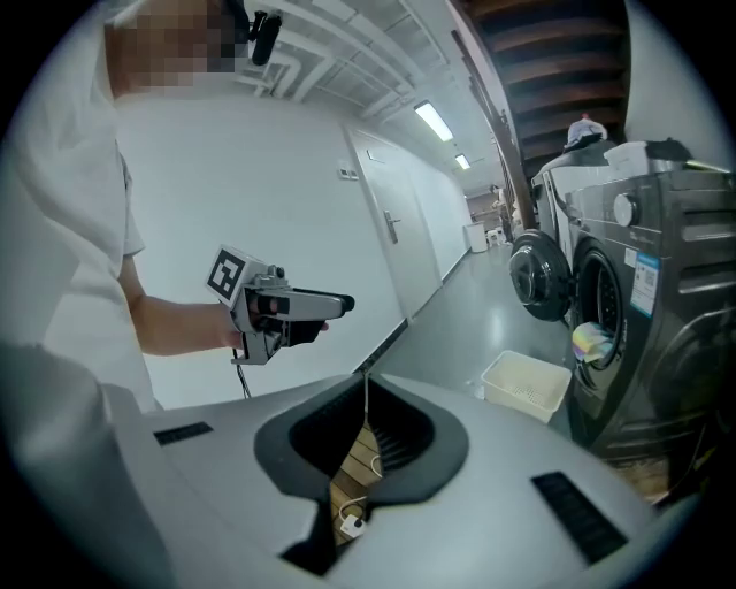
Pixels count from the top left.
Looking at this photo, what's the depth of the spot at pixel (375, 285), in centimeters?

It's about 141.5 cm away.

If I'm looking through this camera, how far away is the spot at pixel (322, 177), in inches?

It's about 44.0 in away.

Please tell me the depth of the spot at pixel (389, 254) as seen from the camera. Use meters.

It's 1.599 m away.

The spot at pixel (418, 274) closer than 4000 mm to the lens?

Yes

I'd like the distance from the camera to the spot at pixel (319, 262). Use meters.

Close to 1.055 m.

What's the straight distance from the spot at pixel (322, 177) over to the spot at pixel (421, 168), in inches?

My estimate is 91.0 in.

